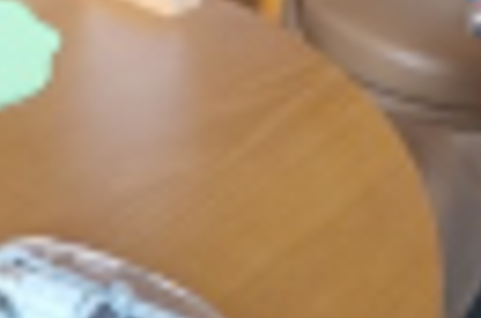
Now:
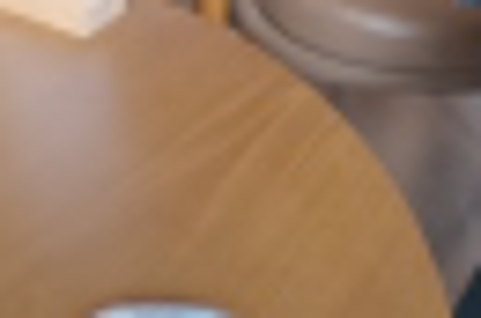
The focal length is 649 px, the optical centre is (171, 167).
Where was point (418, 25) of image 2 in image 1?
[440, 63]
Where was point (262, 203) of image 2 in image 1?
[298, 136]
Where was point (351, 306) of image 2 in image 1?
[358, 205]
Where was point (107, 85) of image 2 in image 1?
[185, 50]
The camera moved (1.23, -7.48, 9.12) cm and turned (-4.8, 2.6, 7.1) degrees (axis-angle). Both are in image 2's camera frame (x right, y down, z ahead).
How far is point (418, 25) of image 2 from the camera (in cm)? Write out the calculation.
In image 1: (440, 63)
Lens distortion: too large to triangulate
Estimated depth ≈ 65.0 cm
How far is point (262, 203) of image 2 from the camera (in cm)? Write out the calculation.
In image 1: (298, 136)
Lens distortion: small
With the camera's turn undone = (298, 136) rotated by (4.8, -2.6, -7.1) degrees = (261, 68)
Shift in y = 68 - 203 = -135 px
Pixels from centre = 68 - 167 = -99 px
Depth = (focal length · move down - pixels from centre · move ahead) / shift = (649 · (-7.48) - (-99) · 9.12) / (-135) = (-4854.52 - (-902.88)) / (-135) = -3951.64 / (-135) = 29.3 cm
